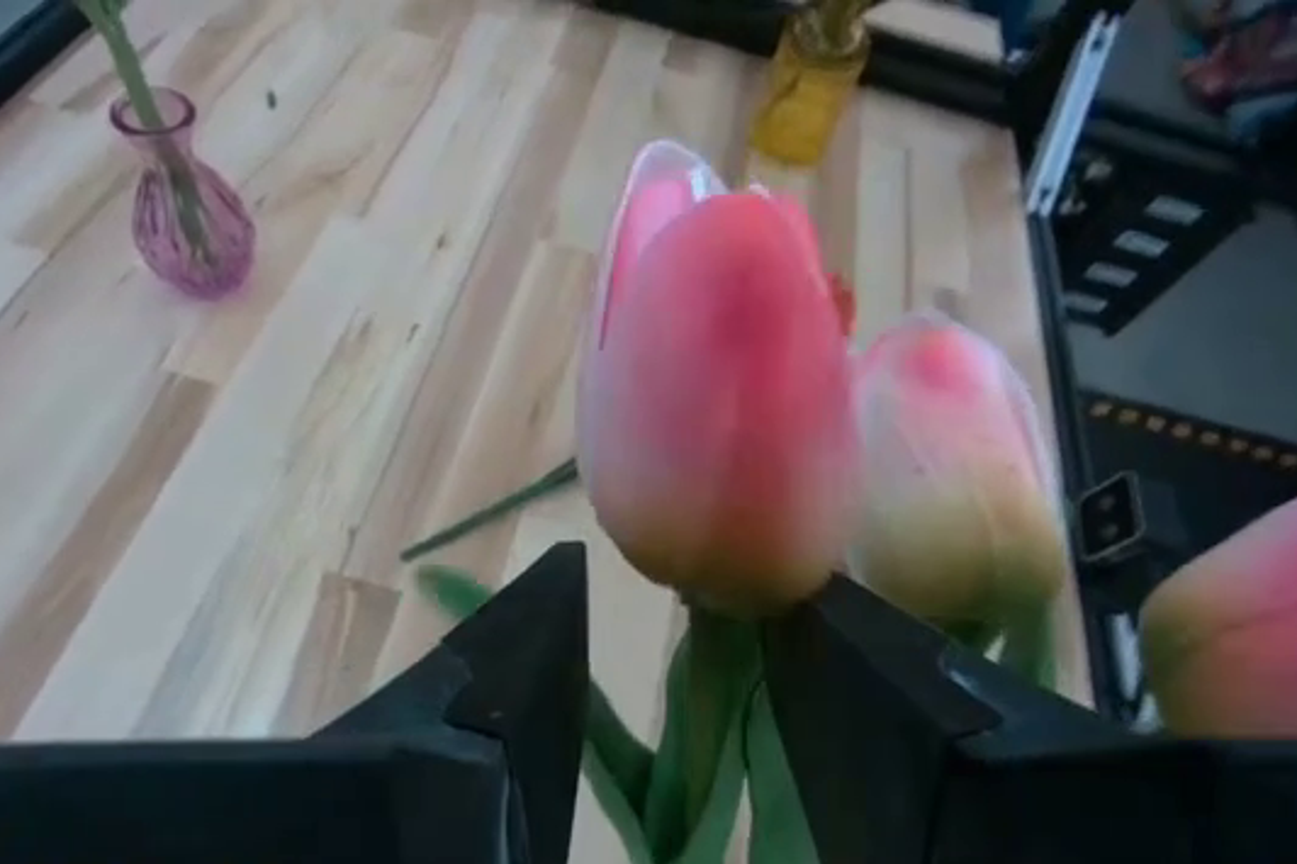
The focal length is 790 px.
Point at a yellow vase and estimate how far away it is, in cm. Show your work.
Location: (811, 91)
Opposite edges: (772, 60), (850, 94)
Apparent size = sqrt((850 - 772)^2 + (94 - 60)^2) = 85 px
Actual size ≈ 6.3 cm
Distance from the camera = focal length * actual size / apparent size = 790 * 6.3 / 85 = 58.6 cm
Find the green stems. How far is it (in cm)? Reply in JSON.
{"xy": [704, 716], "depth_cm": 10.9}
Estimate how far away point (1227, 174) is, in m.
0.689
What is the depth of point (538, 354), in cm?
47.9
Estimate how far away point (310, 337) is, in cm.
45.7
